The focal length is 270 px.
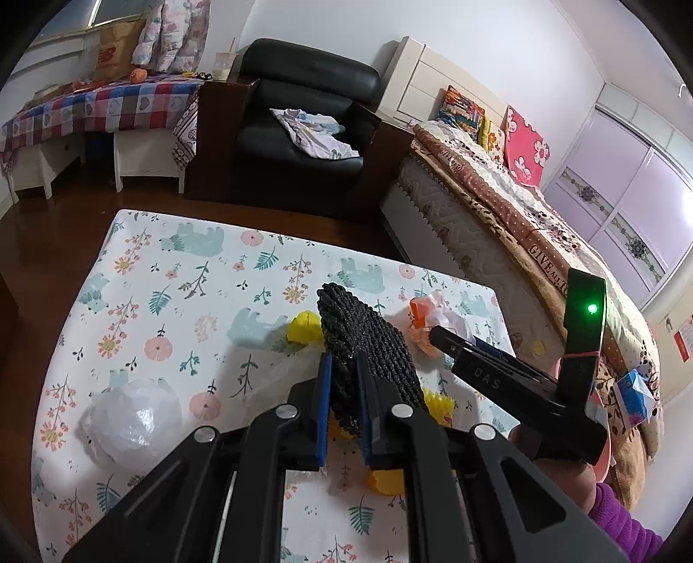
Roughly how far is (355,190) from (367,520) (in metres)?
1.196

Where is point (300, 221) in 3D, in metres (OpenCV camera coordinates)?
(-0.199, -0.326, 1.163)

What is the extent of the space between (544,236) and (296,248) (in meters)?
0.750

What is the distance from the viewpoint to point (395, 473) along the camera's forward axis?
14.8cm

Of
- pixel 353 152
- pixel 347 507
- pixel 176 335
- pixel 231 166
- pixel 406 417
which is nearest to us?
pixel 406 417

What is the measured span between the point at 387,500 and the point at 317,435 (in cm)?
14.1

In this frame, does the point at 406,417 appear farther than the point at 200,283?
No

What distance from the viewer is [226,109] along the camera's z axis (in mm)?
736

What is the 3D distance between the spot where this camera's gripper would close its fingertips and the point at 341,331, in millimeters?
18

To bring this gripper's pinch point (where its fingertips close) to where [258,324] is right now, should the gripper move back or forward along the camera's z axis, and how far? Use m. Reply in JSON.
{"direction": "forward", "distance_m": 0.083}

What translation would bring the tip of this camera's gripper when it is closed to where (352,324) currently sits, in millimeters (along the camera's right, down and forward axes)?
(4, -18, 20)

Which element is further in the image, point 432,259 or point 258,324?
point 432,259

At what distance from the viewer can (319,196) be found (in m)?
1.121

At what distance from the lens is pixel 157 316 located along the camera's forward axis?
0.581 feet

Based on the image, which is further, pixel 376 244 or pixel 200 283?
pixel 376 244

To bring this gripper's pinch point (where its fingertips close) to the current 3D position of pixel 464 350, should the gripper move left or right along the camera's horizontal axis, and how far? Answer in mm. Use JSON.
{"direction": "right", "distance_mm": 79}

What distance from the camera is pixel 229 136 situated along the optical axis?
819mm

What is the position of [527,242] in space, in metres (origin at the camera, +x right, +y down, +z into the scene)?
(0.541, -0.153, 0.646)

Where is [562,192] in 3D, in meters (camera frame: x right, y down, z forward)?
(2.465, -1.154, 2.109)

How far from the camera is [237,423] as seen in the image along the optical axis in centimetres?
15.2

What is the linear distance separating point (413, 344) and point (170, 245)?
0.861 ft

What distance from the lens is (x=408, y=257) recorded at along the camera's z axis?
1.101 metres

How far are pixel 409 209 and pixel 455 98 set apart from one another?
1.013 m

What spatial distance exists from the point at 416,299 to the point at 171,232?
0.258m

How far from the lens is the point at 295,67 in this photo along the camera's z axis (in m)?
1.024

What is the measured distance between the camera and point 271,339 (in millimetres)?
209

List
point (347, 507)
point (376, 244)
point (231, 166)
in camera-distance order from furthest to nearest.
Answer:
point (376, 244), point (231, 166), point (347, 507)
